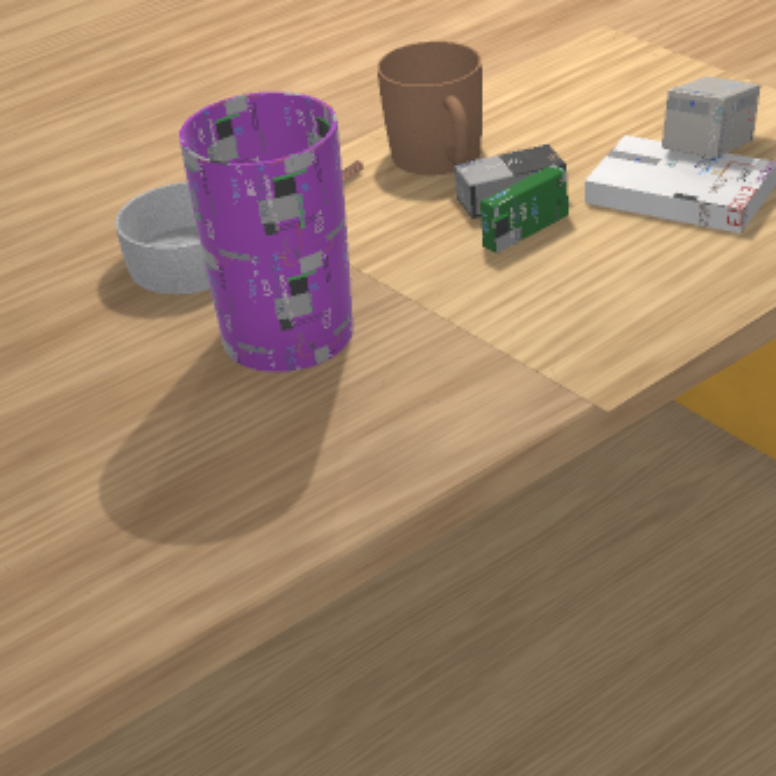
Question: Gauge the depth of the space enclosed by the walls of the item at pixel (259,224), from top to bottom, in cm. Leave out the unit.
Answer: 14.4

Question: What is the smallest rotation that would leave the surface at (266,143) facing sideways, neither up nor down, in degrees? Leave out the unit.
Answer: 1

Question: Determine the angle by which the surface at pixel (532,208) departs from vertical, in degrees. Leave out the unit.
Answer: 0

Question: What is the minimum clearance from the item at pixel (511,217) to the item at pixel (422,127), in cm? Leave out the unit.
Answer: 6.3

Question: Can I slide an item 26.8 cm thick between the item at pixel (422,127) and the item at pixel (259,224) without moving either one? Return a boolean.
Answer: false

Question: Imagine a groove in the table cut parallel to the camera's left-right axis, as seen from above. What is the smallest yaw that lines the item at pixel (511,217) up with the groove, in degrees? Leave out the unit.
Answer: 40

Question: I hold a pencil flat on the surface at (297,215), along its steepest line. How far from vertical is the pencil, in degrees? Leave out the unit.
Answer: 2

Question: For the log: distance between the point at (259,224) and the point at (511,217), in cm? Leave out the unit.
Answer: 21.7

